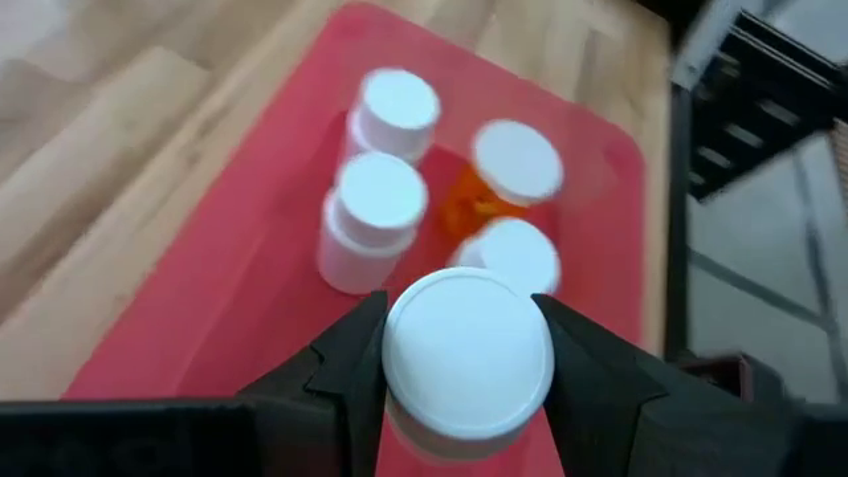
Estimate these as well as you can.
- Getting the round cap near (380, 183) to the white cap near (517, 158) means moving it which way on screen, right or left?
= right
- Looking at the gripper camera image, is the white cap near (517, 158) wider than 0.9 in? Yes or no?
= yes
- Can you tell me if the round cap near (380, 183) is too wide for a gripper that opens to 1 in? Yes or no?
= yes
